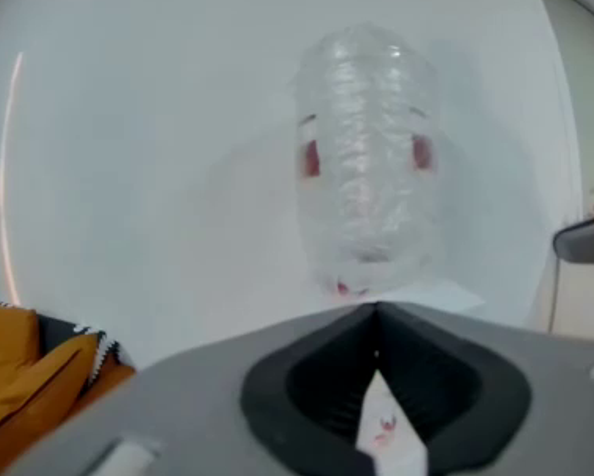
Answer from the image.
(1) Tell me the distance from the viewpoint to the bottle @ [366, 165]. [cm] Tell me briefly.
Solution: Maybe 34.1 centimetres.
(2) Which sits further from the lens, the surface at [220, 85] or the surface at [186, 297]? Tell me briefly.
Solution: The surface at [186, 297], I'd say.
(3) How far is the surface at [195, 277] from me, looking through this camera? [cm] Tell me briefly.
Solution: Close to 71.3 centimetres.
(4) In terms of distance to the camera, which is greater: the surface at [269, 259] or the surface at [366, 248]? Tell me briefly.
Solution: The surface at [269, 259] is further away.
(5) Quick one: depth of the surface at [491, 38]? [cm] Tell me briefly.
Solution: Maybe 48.9 centimetres.
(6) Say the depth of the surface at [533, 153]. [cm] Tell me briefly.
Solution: I'd estimate 56.6 centimetres.
